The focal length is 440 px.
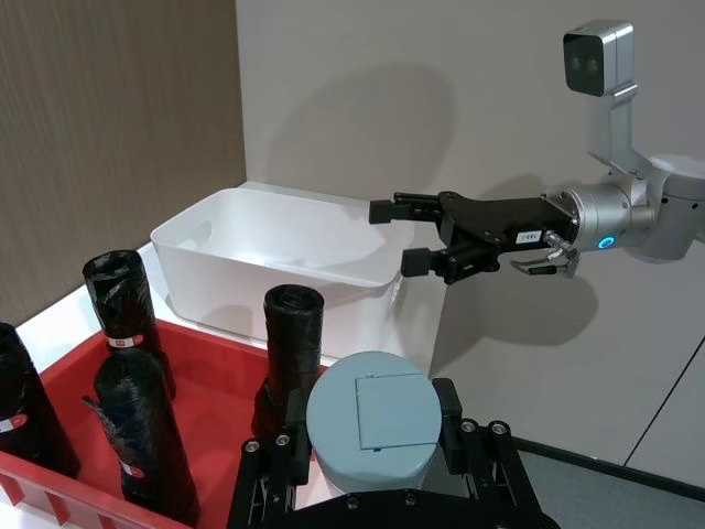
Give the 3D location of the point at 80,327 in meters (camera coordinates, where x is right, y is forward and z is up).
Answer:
(-0.341, 0.537, -0.085)

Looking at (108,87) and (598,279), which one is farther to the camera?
(598,279)

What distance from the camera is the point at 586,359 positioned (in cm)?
102.8

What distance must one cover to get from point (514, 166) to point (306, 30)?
1.586 ft

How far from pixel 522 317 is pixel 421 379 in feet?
3.048

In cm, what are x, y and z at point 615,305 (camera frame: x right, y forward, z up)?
(57.7, 95.2, -10.2)

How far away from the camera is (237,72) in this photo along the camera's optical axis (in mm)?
888

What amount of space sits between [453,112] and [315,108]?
0.278 metres

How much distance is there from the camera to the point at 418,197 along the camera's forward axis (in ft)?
1.189

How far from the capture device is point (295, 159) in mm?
952

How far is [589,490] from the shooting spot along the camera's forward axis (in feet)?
3.782

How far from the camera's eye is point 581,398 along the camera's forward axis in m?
1.082

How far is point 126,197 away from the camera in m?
0.663

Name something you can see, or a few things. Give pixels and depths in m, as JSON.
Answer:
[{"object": "pale wall", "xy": [332, 89], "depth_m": 0.867}]

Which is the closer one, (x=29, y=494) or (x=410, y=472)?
(x=410, y=472)

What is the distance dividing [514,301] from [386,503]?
0.939 meters

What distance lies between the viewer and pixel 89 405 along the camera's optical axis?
251mm

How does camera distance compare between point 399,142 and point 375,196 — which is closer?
point 399,142
